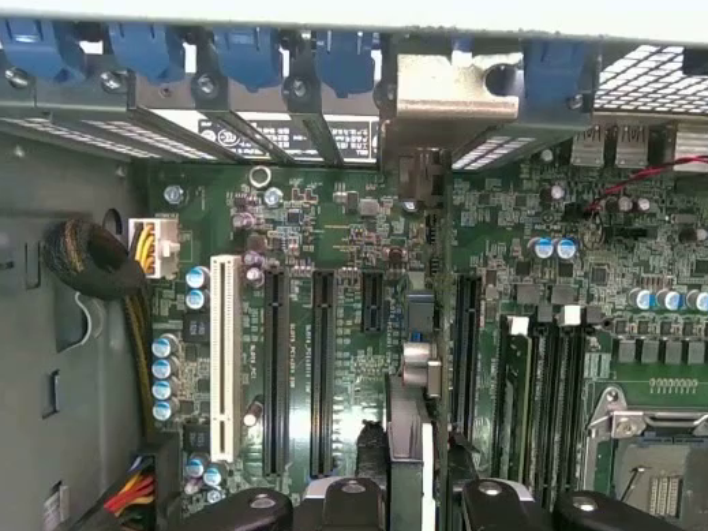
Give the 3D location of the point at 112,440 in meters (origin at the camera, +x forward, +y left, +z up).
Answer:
(0.217, 0.096, -0.070)

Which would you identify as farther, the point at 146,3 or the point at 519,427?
the point at 519,427

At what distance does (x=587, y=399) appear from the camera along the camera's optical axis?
23.0 cm

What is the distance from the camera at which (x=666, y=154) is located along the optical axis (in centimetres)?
20.1

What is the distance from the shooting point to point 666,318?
0.227 metres

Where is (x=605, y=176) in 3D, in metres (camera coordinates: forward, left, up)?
(0.222, -0.106, 0.038)

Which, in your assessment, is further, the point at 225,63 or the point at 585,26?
the point at 225,63

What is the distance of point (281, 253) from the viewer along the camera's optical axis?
0.758 ft

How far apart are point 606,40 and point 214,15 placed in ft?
0.187

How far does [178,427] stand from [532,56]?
20.5 centimetres

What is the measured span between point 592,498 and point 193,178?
0.191 metres

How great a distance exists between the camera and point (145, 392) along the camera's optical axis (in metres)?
0.234

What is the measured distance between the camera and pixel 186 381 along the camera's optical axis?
23.4 centimetres

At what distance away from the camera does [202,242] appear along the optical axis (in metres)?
0.231

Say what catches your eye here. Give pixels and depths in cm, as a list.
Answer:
- motherboard [362, 232]: 22.9 cm
- gpu [414, 470]: 12.0 cm

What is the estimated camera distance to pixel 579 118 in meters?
0.117

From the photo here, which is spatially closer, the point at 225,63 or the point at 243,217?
the point at 225,63

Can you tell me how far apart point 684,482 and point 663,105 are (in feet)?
0.550
